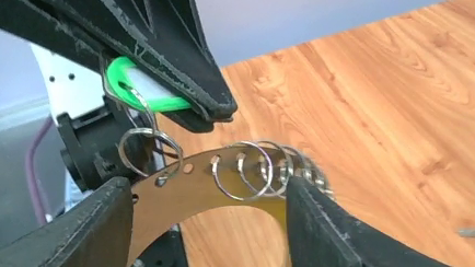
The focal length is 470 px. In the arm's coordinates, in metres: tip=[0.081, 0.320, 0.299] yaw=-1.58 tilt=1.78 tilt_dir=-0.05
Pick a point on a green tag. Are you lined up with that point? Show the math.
Green tag: pixel (126, 76)
Going straight down, the gripper lands: below the picture
Offset right in the picture ≈ -0.015 m
Offset up in the picture ≈ 0.023 m
Picture right, in the arm's axes = (cos(yaw), sin(yaw)) = (cos(-1.58), sin(-1.58)) = (-0.009, -1.000)
Picture up, in the arm's axes = (-sin(yaw), cos(yaw)) = (1.000, -0.009)
Move = offset right × picture right + offset up × picture up = -0.015 × (-0.009, -1.000) + 0.023 × (1.000, -0.009) = (0.023, 0.015) m
Target = tip + move = (0.081, 0.320) + (0.023, 0.015) = (0.104, 0.335) m
Length of the move = √(0.023² + 0.015²) = 0.027 m
Lined up (within 0.02 m)? 0.027 ≥ 0.02, so no
